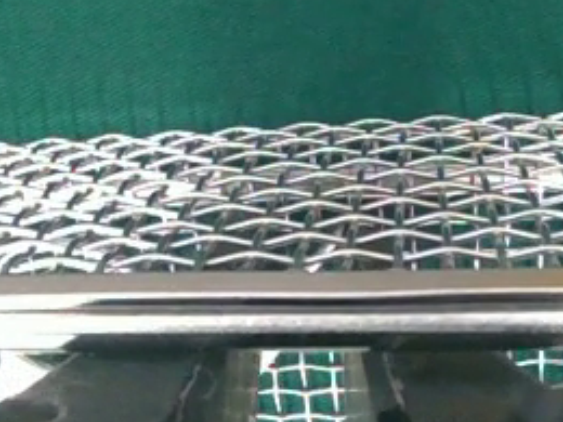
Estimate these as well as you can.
Of point (395, 176) and point (109, 83), the one with the larger depth is point (109, 83).
The camera sees point (100, 70) at a depth of 15.1 centimetres.
Measured from the camera, the farther of point (306, 5) and point (31, 217) is point (306, 5).
Point (362, 167) appears at a camera distance of 12.7 centimetres.
The distance from point (395, 176) to point (100, 70) is 5.5 centimetres.
